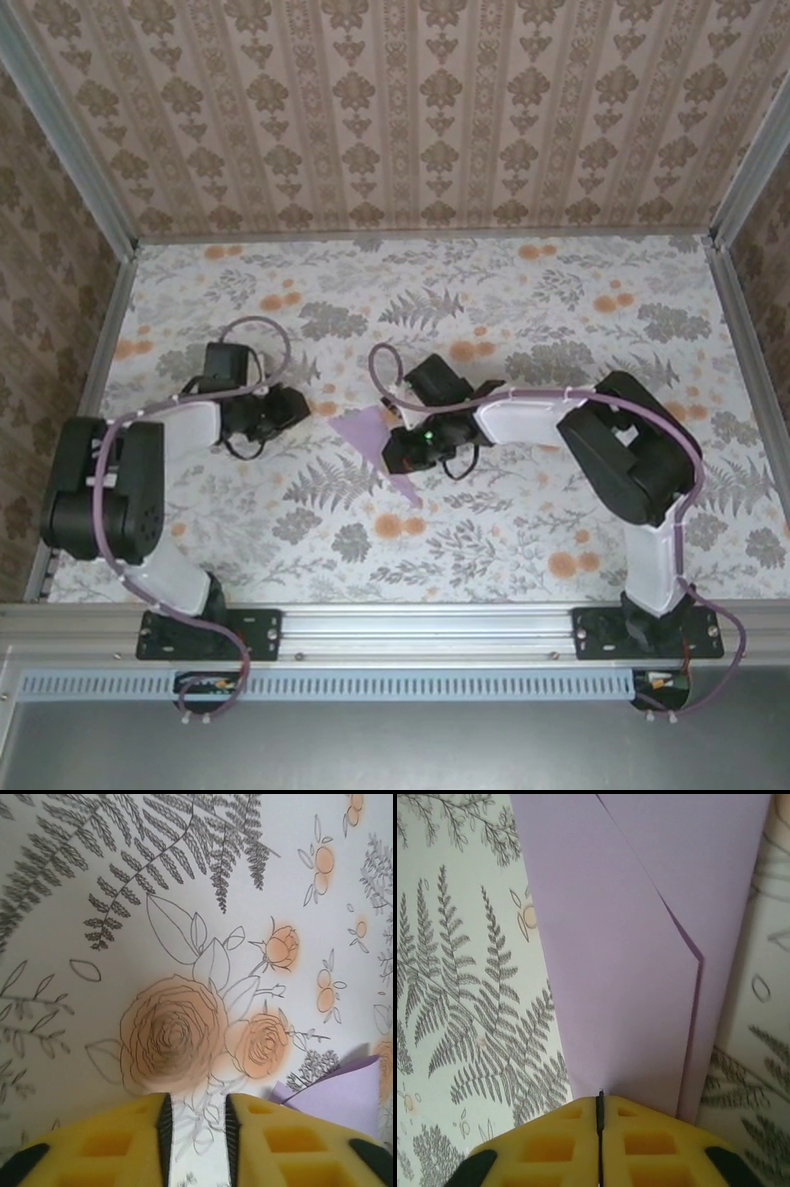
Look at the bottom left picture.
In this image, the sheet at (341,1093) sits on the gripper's right.
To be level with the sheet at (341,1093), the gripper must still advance 2.1 in.
